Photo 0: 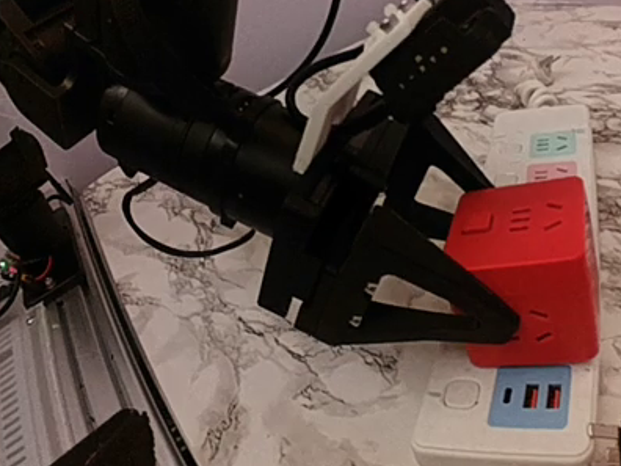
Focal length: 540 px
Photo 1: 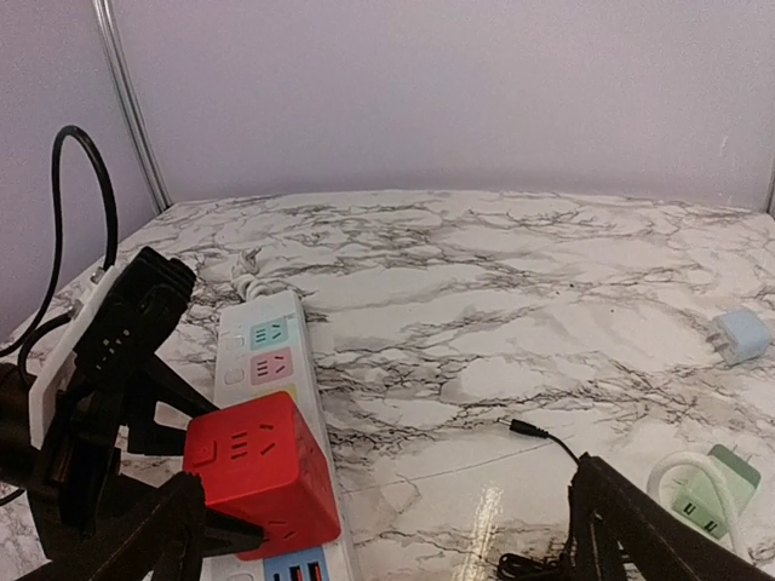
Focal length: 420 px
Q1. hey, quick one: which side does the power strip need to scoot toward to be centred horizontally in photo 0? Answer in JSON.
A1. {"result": "left"}

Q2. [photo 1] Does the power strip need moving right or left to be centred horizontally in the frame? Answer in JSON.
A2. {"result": "right"}

